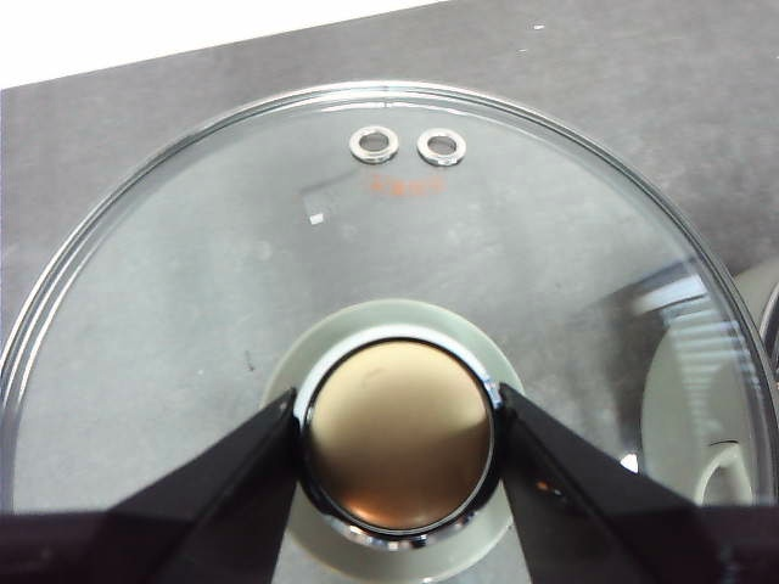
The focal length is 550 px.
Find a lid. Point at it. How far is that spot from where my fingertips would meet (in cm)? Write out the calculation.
Where the fingertips would meet: at (398, 404), depth ~ 13.3 cm
Lid: at (261, 225), depth ~ 43.9 cm
Ahead = object depth - fingertip depth = 43.9 - 13.3 = 30.6 cm
Right of the fingertips ~ -10.9 cm
Down from the fingertips ~ -8.0 cm
Distance = sqrt(ahead**2 + right**2 + down**2) = sqrt(30.6**2 + (-10.9)**2 + (-8.0)**2) = 33.5 cm
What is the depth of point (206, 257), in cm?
43.0
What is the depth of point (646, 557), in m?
0.064
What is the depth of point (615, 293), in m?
0.424
